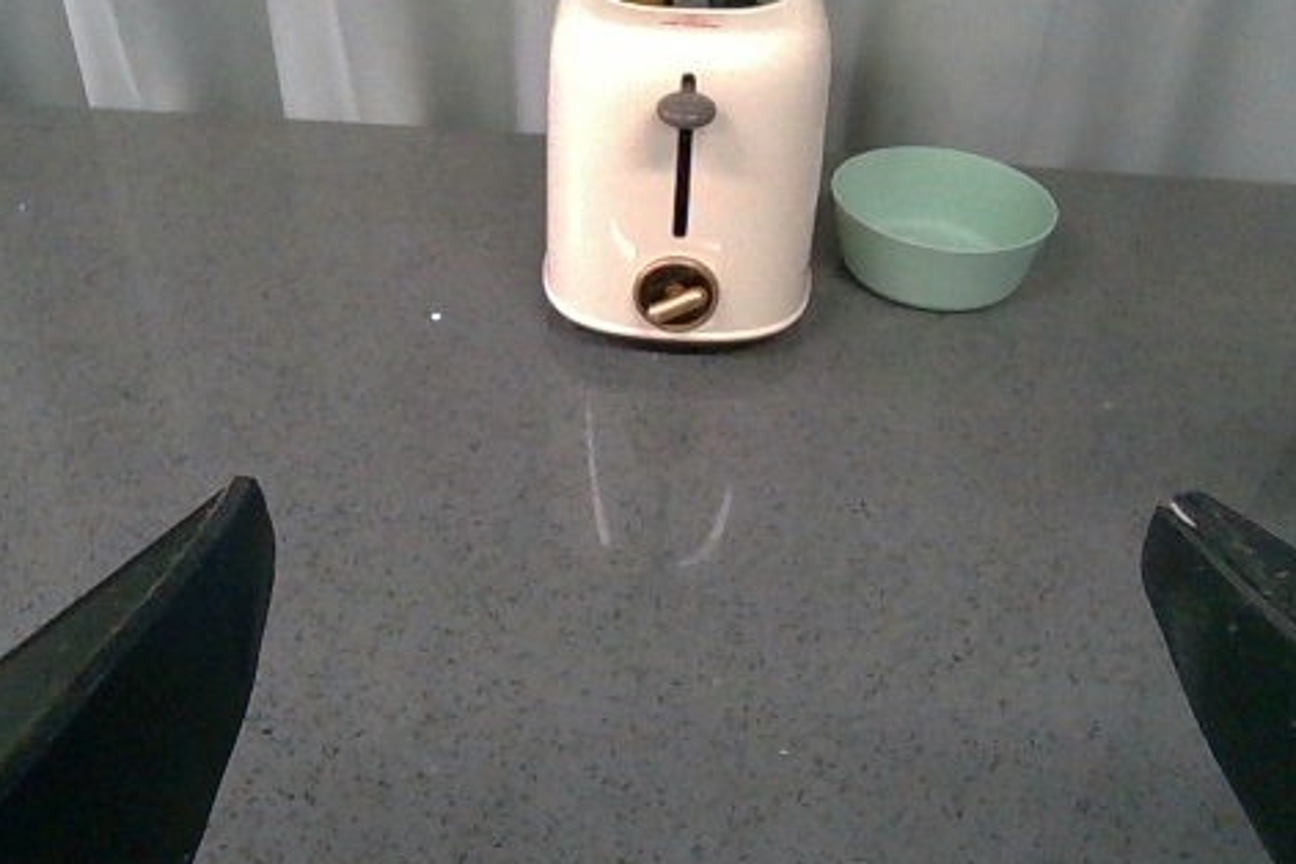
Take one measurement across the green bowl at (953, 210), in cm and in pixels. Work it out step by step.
Actual span ≈ 11.3 cm
Opposite edges: (840, 228), (1052, 228)
Span in the image = 1052 - 840 = 212 px
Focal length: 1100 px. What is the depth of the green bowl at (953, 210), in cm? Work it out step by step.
Distance = focal length · actual span / span in the image = 1100 · 11.3 / 212 = 58.6 cm
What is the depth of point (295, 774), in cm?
34.6
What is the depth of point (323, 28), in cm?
73.8
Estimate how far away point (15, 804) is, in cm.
6.4
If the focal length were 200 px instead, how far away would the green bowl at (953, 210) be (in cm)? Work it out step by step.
Distance = focal length · actual span / span in the image = 200 · 11.3 / 212 = 10.7 cm
